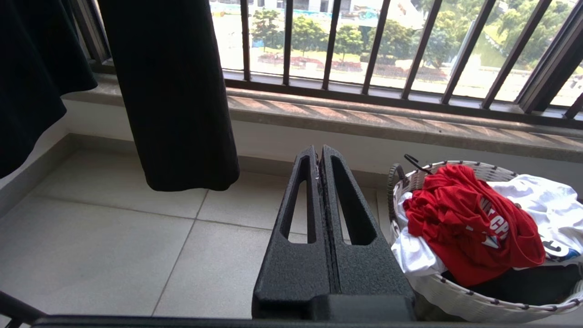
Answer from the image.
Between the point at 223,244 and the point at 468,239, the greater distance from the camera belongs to the point at 223,244.
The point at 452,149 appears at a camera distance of 98 cm.
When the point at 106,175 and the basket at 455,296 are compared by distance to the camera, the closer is the basket at 455,296.
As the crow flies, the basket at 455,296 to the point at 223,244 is 66 cm.
